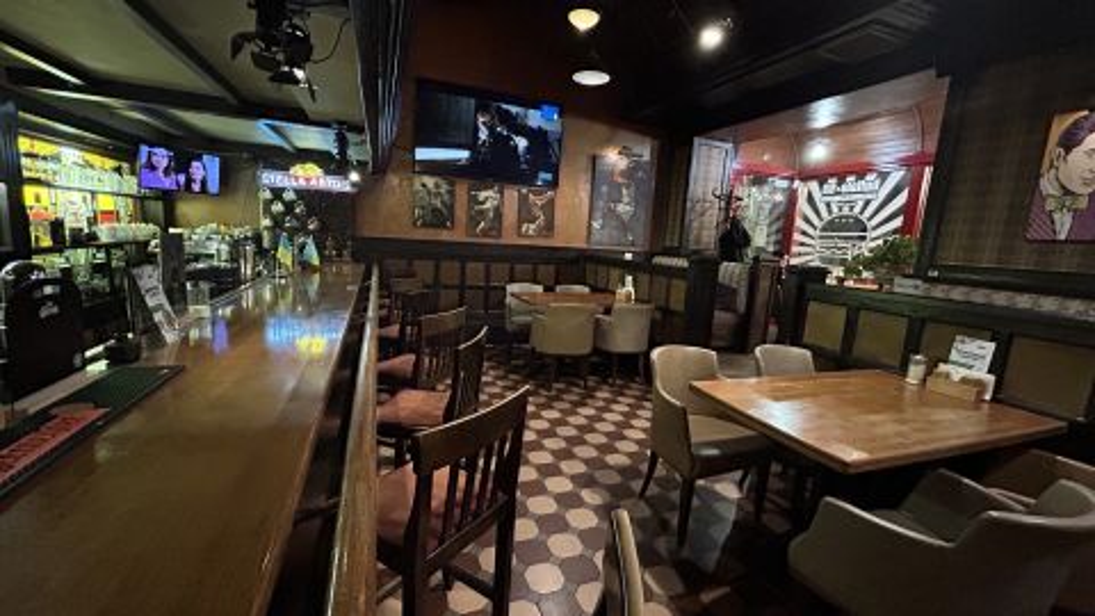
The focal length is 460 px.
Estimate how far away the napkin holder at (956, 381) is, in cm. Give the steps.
Endpoints: (927, 376), (993, 393)
True size ≈ 34.7 cm
Size in pixels = √((993 - 927)² + (393 - 376)²) = 68 px
Depth = focal length × true size / size in pixels = 460 × 34.7 / 68 = 234.7 cm
